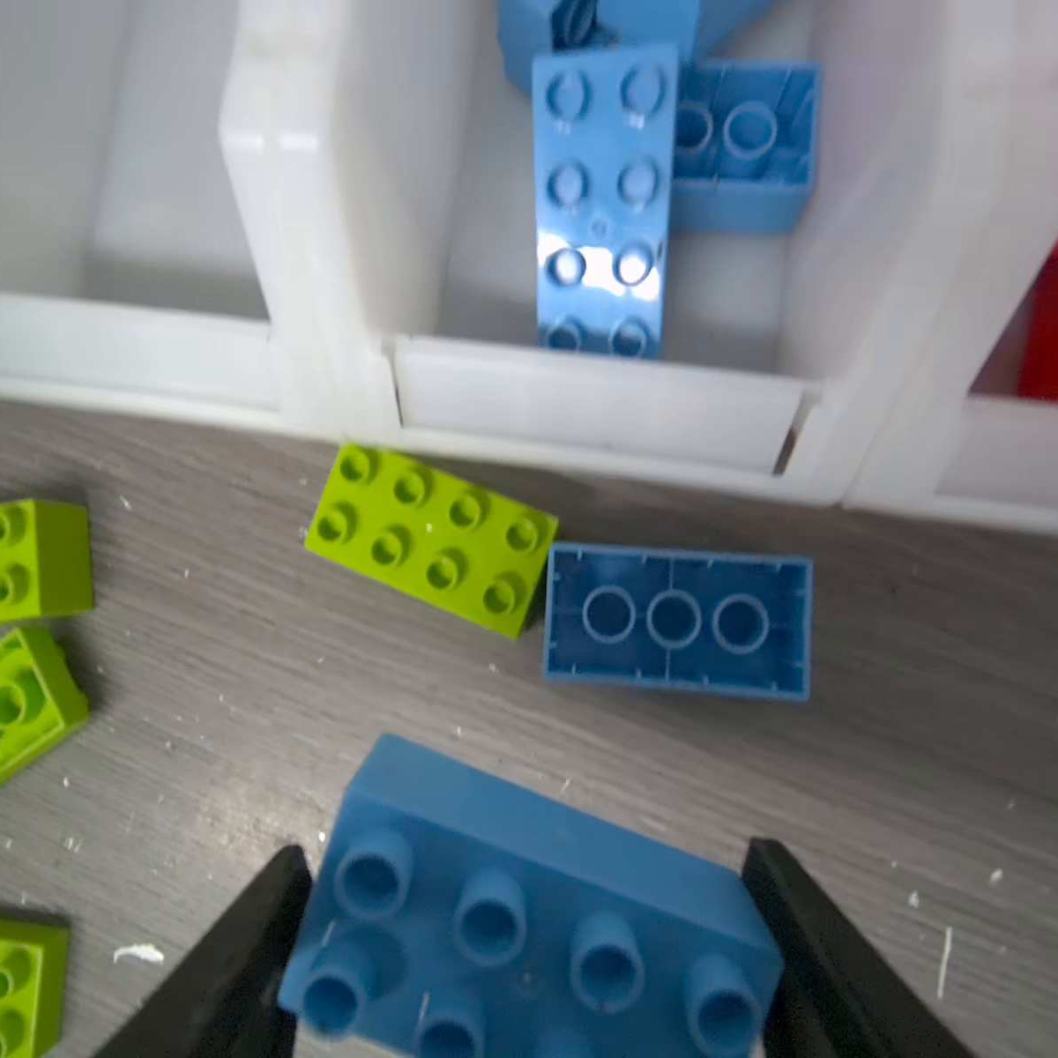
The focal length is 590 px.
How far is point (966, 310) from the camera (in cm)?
10.2
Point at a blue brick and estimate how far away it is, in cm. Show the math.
Position in the image: (604, 97)
Opposite edges: (536, 201), (669, 201)
Apparent size = 669 - 536 = 133 px
Physical size ≈ 3.0 cm
Distance = focal length × physical size / apparent size = 590 × 3.0 / 133 = 13.3 cm
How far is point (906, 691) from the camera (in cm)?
16.0
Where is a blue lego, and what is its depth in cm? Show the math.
Position in the image: (657, 619)
Opposite edges: (546, 613), (809, 629)
Apparent size = √((809 - 546)² + (629 - 613)²) = 263 px
Physical size ≈ 6.4 cm
Distance = focal length × physical size / apparent size = 590 × 6.4 / 263 = 14.4 cm
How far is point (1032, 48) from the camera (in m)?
0.090
